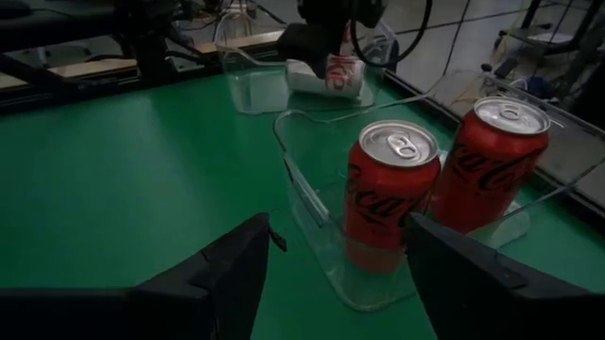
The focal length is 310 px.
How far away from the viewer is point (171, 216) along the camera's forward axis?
1.099 feet

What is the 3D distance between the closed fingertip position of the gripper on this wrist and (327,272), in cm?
18.7

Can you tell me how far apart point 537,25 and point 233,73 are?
3.42 meters

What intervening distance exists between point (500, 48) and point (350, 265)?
10.728 feet

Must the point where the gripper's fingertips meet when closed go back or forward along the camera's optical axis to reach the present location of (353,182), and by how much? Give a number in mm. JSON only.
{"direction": "forward", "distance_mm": 113}

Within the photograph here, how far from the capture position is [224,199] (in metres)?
0.35

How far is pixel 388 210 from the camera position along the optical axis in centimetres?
21.2

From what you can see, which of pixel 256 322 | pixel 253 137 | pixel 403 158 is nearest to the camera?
pixel 403 158

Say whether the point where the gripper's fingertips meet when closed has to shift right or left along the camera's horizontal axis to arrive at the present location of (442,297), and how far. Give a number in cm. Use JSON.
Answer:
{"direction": "right", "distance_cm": 2.5}

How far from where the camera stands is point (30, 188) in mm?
365

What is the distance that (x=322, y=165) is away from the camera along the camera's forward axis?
1.300 ft

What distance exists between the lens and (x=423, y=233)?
0.09 metres

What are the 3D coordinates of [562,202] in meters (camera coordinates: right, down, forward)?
(0.287, 0.033, 0.339)

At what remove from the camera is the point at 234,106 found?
50.3 centimetres

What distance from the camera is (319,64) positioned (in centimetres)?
38.6

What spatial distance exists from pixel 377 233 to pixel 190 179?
9.79 inches

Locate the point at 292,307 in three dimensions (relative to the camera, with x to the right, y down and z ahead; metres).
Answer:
(-0.011, 0.115, 0.262)

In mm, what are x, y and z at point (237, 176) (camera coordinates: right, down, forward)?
(-84, 4, 382)

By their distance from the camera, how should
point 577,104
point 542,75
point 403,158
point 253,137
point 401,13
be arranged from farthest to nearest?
point 401,13
point 542,75
point 577,104
point 253,137
point 403,158

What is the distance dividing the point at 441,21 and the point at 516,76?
1.40 m

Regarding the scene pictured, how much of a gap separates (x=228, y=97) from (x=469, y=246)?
1.645 ft

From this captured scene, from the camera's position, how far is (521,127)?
0.758 feet

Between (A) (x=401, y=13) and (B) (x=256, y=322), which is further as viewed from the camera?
(A) (x=401, y=13)

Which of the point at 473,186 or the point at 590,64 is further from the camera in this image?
the point at 590,64

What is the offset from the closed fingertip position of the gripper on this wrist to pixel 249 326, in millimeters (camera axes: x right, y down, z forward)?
(-26, 24, -25)

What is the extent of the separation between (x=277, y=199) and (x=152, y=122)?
258 mm

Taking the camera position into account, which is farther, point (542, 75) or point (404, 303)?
point (542, 75)
